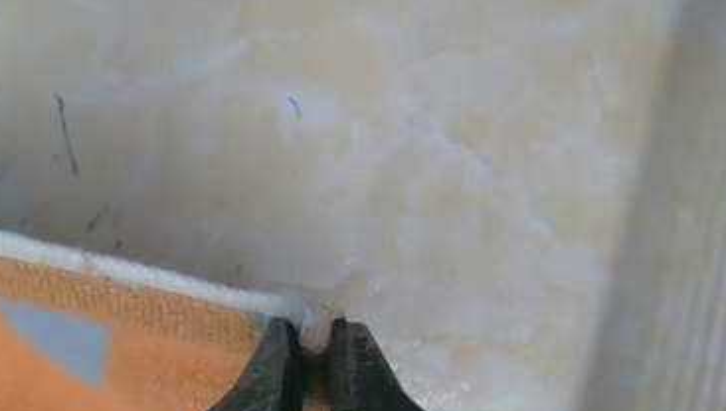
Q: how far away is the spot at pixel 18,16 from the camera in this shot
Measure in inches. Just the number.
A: 9.7
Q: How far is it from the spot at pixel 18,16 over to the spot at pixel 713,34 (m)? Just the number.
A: 0.213
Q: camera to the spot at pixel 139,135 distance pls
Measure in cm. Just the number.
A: 24.7
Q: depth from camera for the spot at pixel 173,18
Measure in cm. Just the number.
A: 25.3
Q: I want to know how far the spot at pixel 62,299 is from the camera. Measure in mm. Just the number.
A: 213
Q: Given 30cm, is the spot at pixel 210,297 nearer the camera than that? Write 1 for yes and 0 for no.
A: 1
